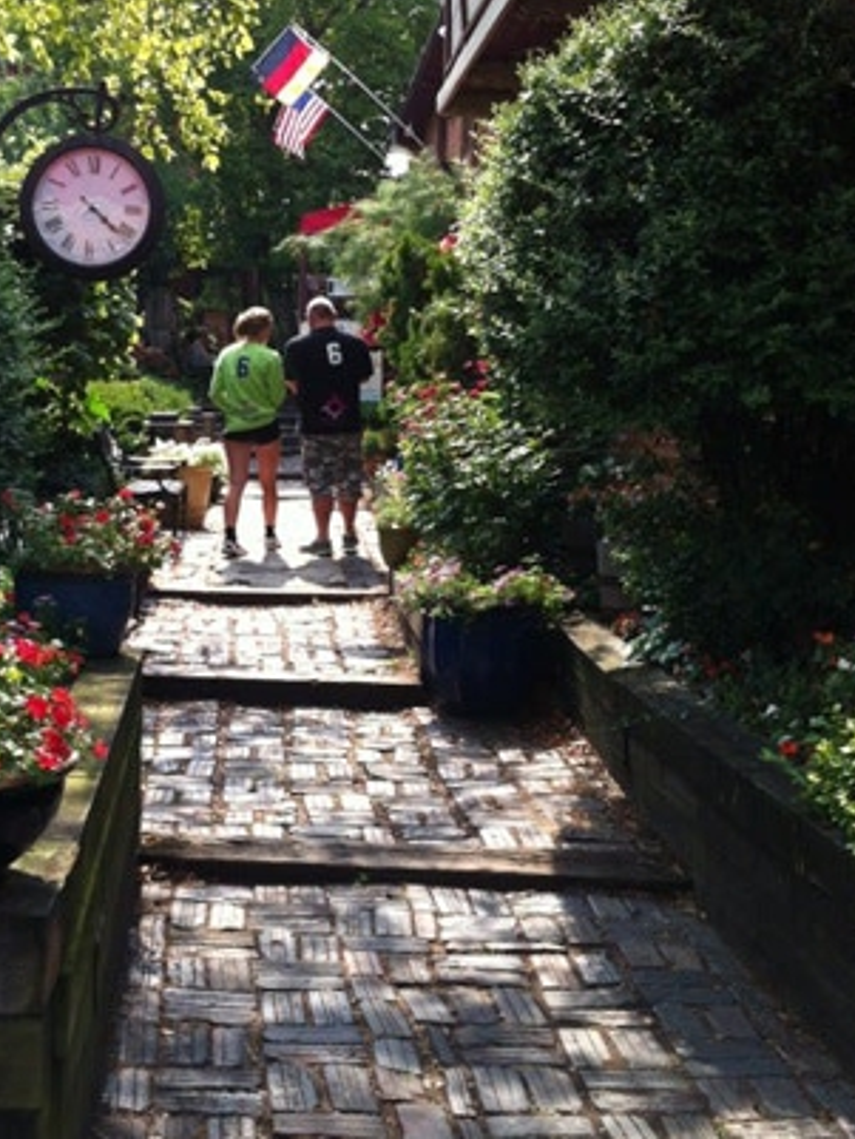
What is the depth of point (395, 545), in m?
11.438
